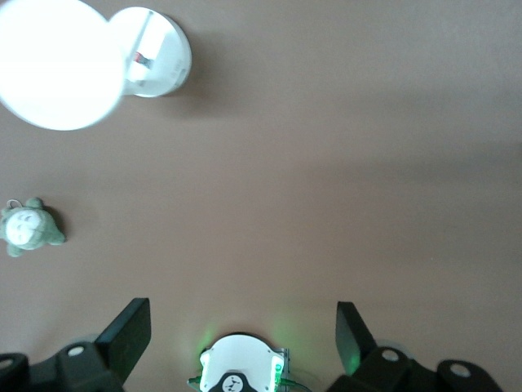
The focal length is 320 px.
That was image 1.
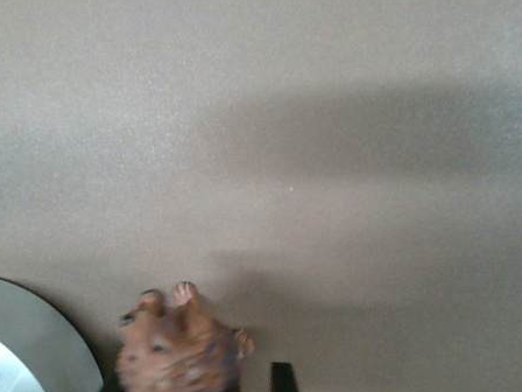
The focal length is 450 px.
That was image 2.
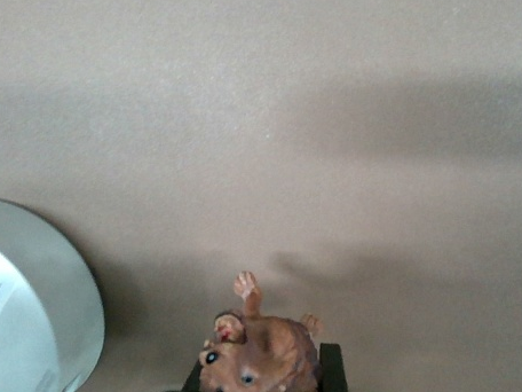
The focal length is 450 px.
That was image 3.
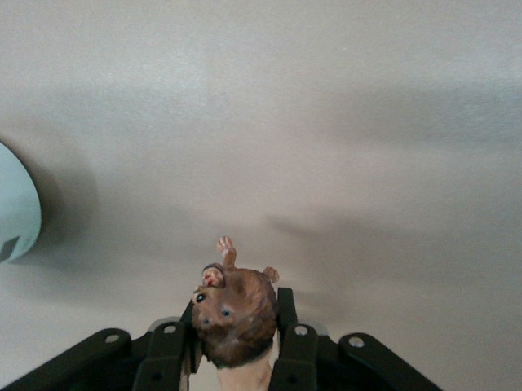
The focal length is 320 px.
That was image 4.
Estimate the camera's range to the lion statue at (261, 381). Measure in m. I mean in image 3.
Approx. 0.109 meters

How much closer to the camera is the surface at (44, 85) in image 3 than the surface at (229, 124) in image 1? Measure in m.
0.304 meters

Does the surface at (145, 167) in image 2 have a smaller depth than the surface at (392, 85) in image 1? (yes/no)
Yes

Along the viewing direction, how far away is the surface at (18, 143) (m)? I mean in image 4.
Approx. 0.239 meters

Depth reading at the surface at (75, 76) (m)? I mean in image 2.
Approx. 0.171 meters

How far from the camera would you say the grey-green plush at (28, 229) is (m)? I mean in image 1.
Approx. 0.550 meters

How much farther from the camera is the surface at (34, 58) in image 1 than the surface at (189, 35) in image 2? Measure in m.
0.107 meters

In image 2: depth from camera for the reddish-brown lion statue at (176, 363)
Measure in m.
Approx. 0.113 meters

